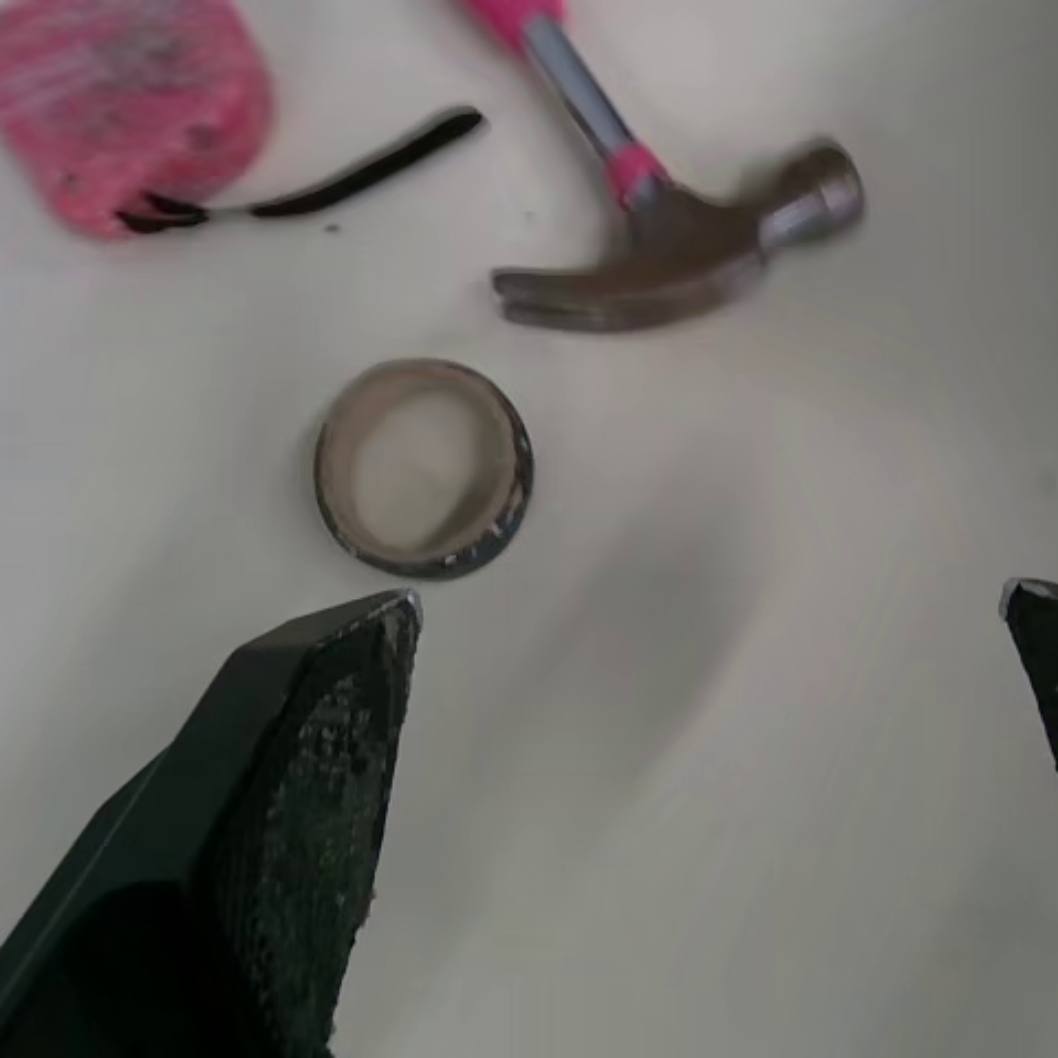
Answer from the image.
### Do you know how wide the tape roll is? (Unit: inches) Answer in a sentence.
The real width of the tape roll is roughly 1.6 inches.

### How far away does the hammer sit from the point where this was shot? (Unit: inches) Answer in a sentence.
The hammer lies at roughly 6.5 inches from the camera.

